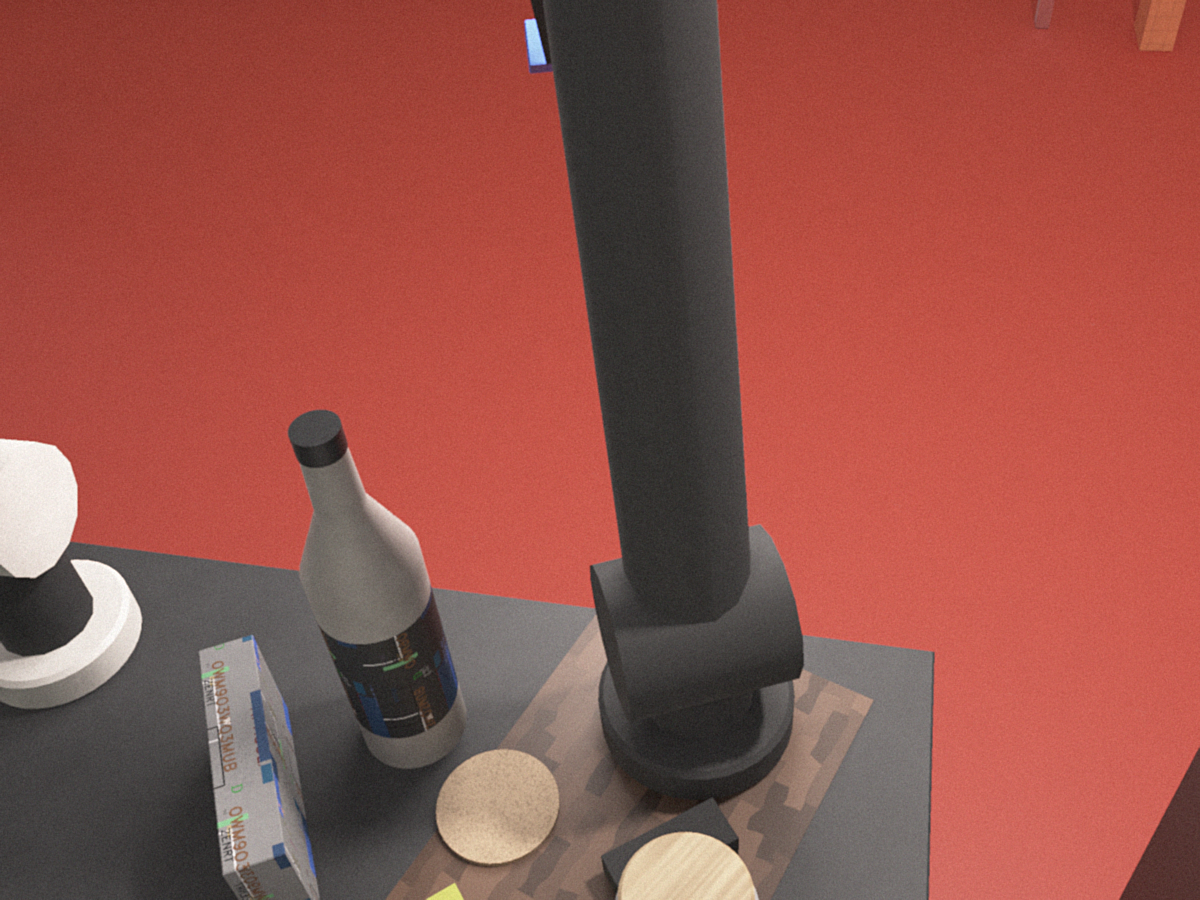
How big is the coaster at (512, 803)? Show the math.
Real span ≈ 8.4 cm
Endpoints: (437, 819), (558, 795)
Span in pixels = sqrt((558 - 437)^2 + (819 - 795)^2) = 123 px
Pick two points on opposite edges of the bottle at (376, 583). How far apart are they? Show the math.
Real span ≈ 7.3 cm
Endpoints: (312, 610), (424, 565)
Span in pixels = sqrt((424 - 312)^2 + (610 - 565)^2) = 121 px
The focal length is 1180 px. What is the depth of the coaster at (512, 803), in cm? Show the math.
Distance from the camera = focal length * real span / span in pixels = 1180 * 8.4 / 123 = 80.6 cm
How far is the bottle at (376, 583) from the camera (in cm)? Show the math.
Distance from the camera = focal length * real span / span in pixels = 1180 * 7.3 / 121 = 71.2 cm
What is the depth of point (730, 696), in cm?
77.7
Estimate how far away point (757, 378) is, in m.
2.103
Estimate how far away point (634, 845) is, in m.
0.763
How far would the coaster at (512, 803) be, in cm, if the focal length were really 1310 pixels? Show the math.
Distance from the camera = focal length * real span / span in pixels = 1310 * 8.4 / 123 = 89.5 cm
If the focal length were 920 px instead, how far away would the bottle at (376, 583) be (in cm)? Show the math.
Distance from the camera = focal length * real span / span in pixels = 920 * 7.3 / 121 = 55.5 cm
